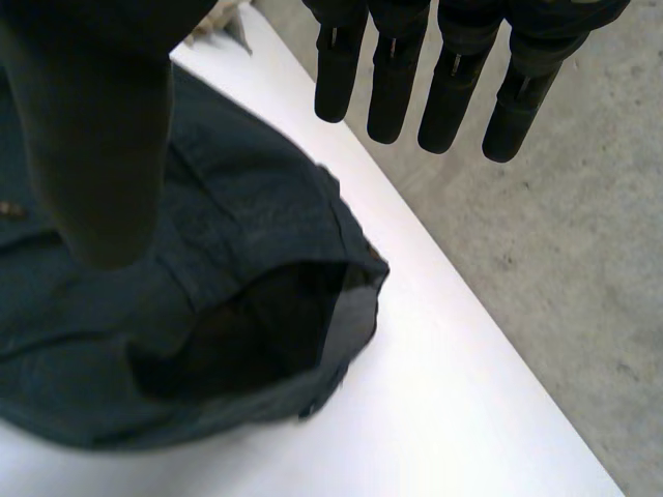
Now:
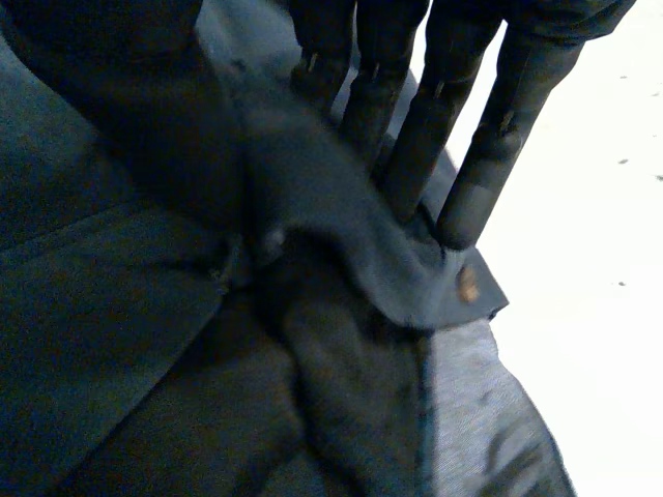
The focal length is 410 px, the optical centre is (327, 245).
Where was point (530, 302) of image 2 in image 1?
[446, 281]
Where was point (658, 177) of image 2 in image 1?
[524, 184]
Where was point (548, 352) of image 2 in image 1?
[453, 315]
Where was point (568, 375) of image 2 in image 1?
[469, 328]
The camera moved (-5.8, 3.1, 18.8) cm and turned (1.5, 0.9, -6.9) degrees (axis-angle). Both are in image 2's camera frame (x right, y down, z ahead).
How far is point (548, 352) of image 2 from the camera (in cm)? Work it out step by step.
In image 1: (453, 315)
Lens distortion: small
Corrected for the turn = (453, 315) rotated by (-1.5, -0.9, 6.9) degrees = (437, 340)
Disparity in x = 437 − 548 = -111 px
Pixels from centre = 437 − 327 = 110 px
Depth = (focal length × move right − pixels from centre × move ahead) / disparity = (410 × (-5.8) − 110 × 18.8) / (-111) = (-2378 − 2068) / (-111) = -4446 / (-111) = 40.1 cm
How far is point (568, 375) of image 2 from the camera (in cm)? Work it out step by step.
In image 1: (469, 328)
Lens distortion: small
Corrected for the turn = (469, 328) rotated by (-1.5, -0.9, 6.9) degrees = (451, 355)
Disparity in x = 451 − 568 = -117 px
Pixels from centre = 451 − 327 = 124 px
Depth = (focal length × move right − pixels from centre × move ahead) / disparity = (410 × (-5.8) − 124 × 18.8) / (-117) = (-2378 − 2331.2) / (-117) = -4709.2 / (-117) = 40.2 cm
